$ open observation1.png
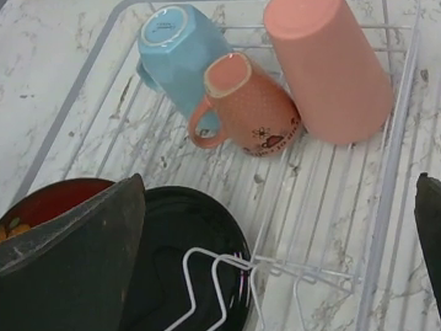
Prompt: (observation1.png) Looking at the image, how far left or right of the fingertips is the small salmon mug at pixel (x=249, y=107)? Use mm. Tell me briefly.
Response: Roughly 25 millimetres left.

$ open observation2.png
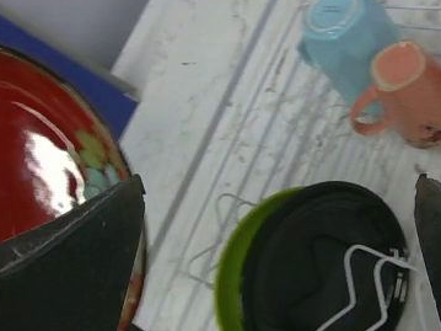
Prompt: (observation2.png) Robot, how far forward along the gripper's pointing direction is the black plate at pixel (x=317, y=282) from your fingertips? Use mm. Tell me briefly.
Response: 60 millimetres from the fingertips.

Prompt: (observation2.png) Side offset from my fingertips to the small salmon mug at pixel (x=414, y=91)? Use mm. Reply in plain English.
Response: Roughly 101 millimetres right for the small salmon mug at pixel (x=414, y=91).

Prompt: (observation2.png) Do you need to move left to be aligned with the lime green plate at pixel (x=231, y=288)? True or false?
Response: True.

